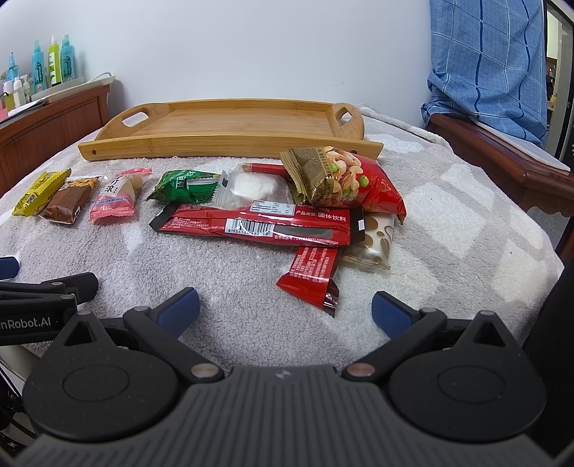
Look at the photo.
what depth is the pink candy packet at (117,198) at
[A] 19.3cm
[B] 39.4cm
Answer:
[A] 19.3cm
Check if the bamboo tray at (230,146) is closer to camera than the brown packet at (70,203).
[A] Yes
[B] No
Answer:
[B] No
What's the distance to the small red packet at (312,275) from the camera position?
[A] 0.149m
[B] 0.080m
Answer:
[A] 0.149m
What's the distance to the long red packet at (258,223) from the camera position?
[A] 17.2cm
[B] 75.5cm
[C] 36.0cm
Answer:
[A] 17.2cm
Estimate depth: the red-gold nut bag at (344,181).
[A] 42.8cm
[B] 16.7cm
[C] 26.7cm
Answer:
[B] 16.7cm
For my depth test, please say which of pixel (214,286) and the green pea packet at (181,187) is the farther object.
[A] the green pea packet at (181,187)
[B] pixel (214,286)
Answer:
[A] the green pea packet at (181,187)
